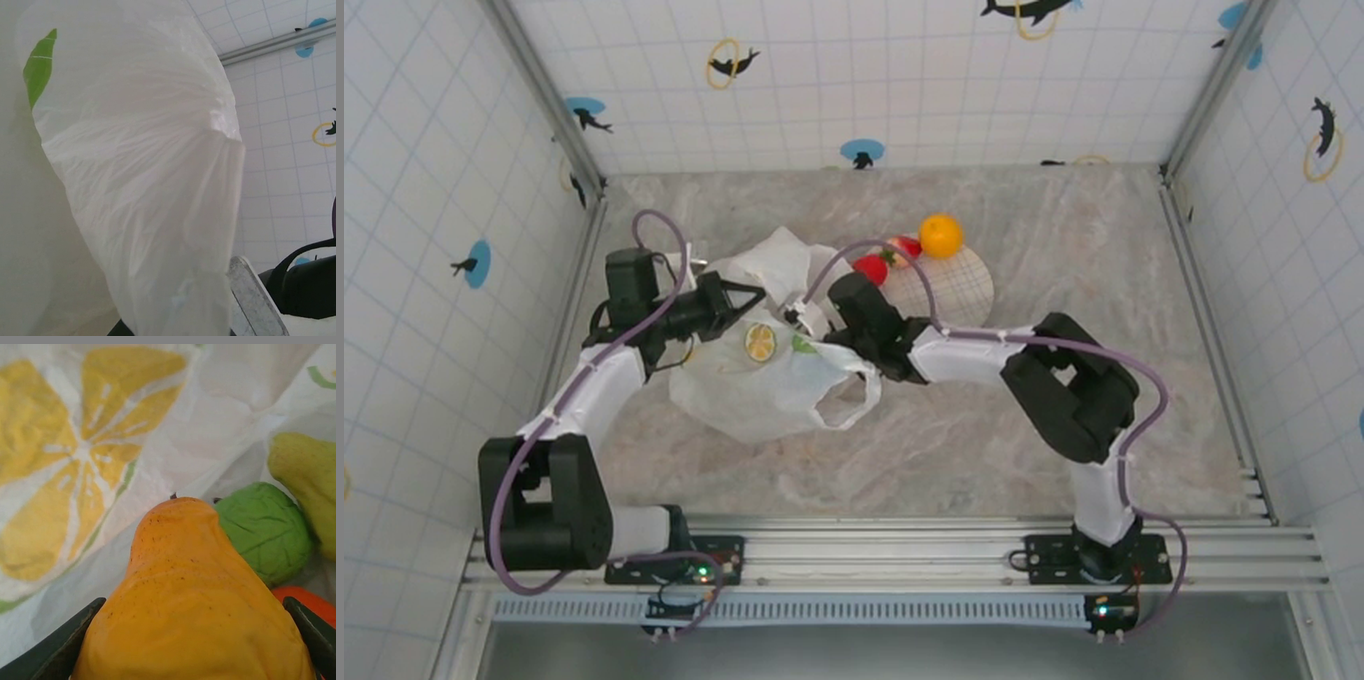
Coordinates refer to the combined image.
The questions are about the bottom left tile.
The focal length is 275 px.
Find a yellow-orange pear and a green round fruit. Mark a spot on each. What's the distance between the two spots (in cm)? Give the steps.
Yellow-orange pear: pixel (183, 568), depth ≈ 8.5 cm
Green round fruit: pixel (264, 530), depth ≈ 13.9 cm
Offset in the image plane ≈ 4.1 cm
Depth offset = 13.9 − 8.5 = 5.4 cm
Distance = √(offset in the image plane² + depth offset²) = √(4.1² + 5.4²) = 6.8 cm
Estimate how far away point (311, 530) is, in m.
0.15
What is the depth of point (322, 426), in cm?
23.0
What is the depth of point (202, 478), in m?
0.25
